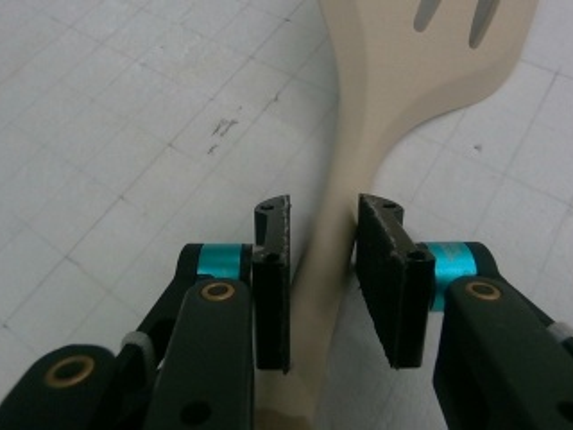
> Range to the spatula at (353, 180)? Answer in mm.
Approximately 101 millimetres.
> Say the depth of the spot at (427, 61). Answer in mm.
106 millimetres or so.
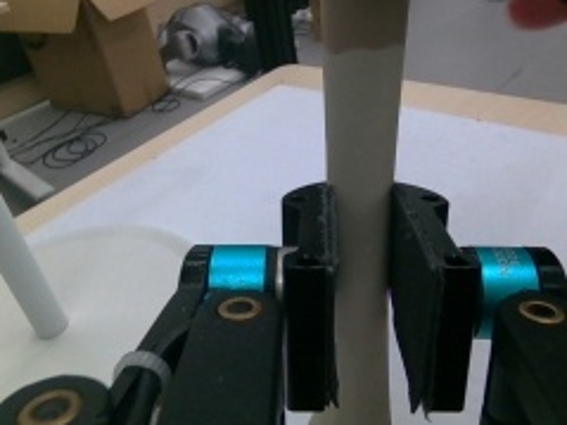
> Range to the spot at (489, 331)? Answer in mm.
Approximately 74 millimetres.
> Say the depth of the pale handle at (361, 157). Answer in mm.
87 millimetres or so.
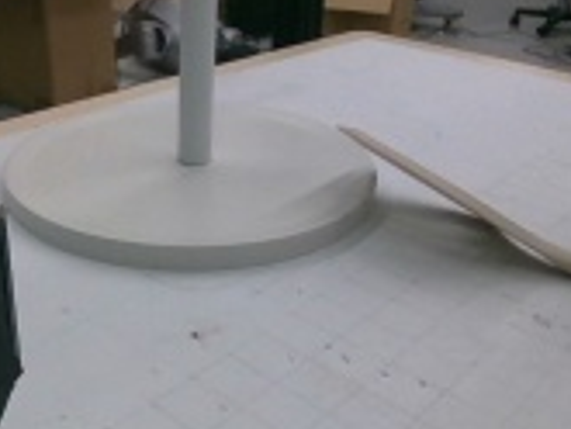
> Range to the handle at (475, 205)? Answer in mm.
Approximately 389 millimetres.
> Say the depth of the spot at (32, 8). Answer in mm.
2159 millimetres or so.
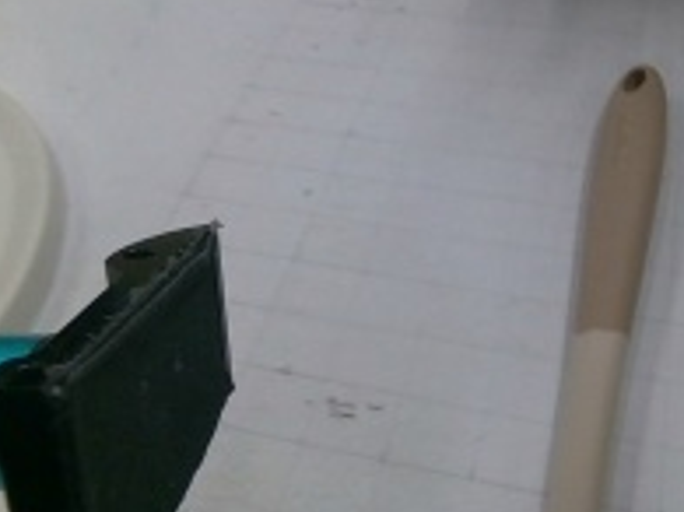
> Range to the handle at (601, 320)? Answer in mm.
Approximately 214 millimetres.
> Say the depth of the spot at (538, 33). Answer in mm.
307 millimetres or so.
